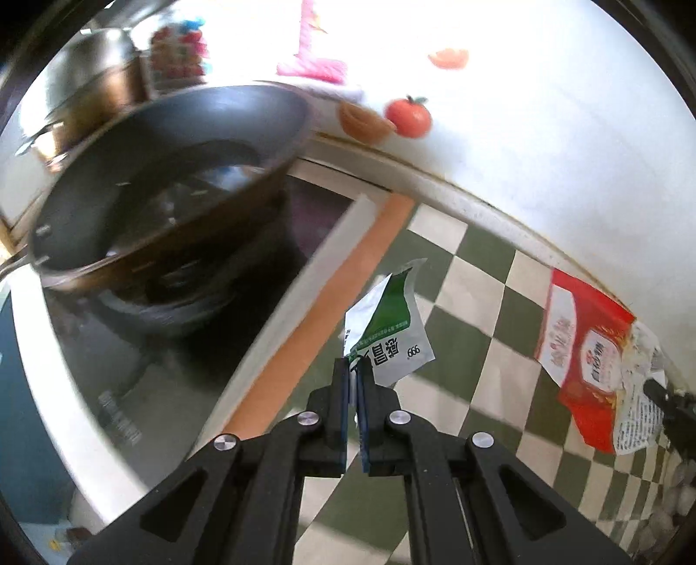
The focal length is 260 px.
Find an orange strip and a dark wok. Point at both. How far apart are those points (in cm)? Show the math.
Orange strip: at (331, 322), depth ~ 28.1 cm
Dark wok: at (174, 183), depth ~ 29.5 cm
Gap in the image plane ~ 29.8 cm
Depth gap = 29.5 - 28.1 = 1.4 cm
Straight-line distance = sqrt(gap in the image plane**2 + depth gap**2) = sqrt(29.8**2 + 1.4**2) = 29.8 cm
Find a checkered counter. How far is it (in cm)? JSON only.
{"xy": [474, 348], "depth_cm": 28.0}
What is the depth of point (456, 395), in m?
0.252
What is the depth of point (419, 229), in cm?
35.4
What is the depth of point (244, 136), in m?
0.294
